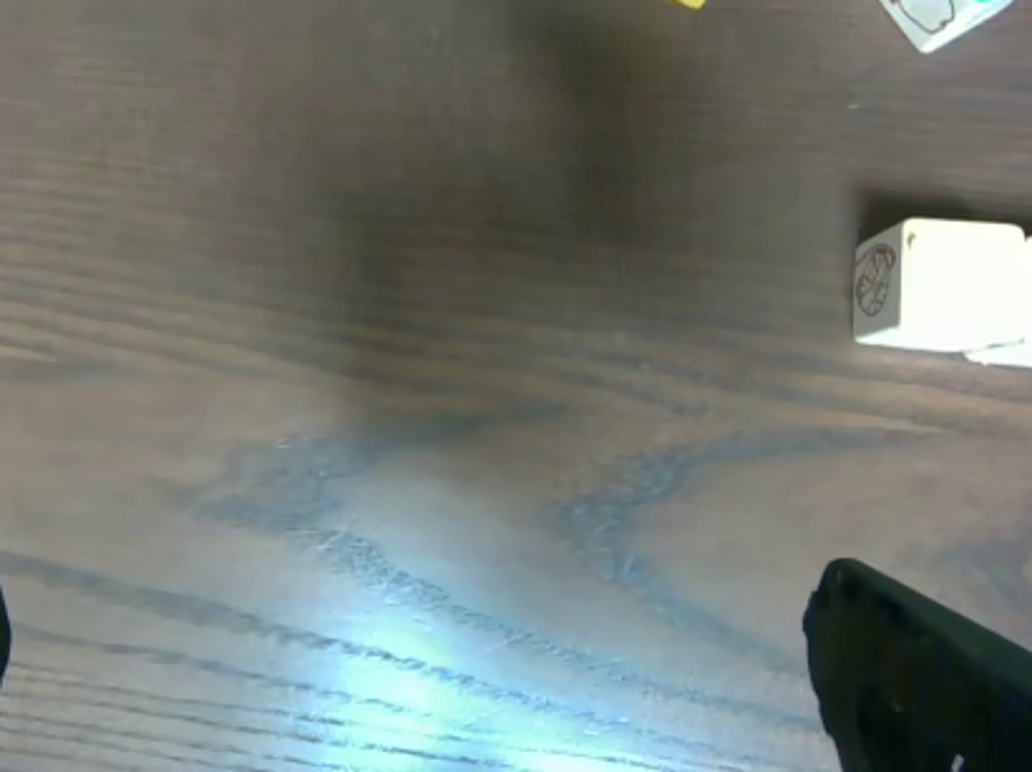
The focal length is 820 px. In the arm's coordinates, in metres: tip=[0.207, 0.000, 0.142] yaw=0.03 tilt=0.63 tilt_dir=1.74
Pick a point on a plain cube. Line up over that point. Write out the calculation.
Plain cube: pixel (942, 270)
Spot straight below the gripper: (445, 518)
Gap right in the picture ~ 0.129 m
Gap up in the picture ~ 0.066 m
Picture right, in the arm's axes = (cos(yaw), sin(yaw)) = (cos(0.03), sin(0.03)) = (1.000, 0.030)
Picture up, in the arm's axes = (-sin(yaw), cos(yaw)) = (-0.030, 1.000)
Move = gap right * picture right + gap up * picture up = 0.129 * (1.000, 0.030) + 0.066 * (-0.030, 1.000) = (0.127, 0.070) m
Target = tip + move = (0.207, 0.000) + (0.127, 0.070) = (0.334, 0.070) m
Length of the move = sqrt(0.127**2 + 0.070**2) = 0.145 m
Lined up before moving (within 0.02 m)? 0.145 >= 0.02, so no
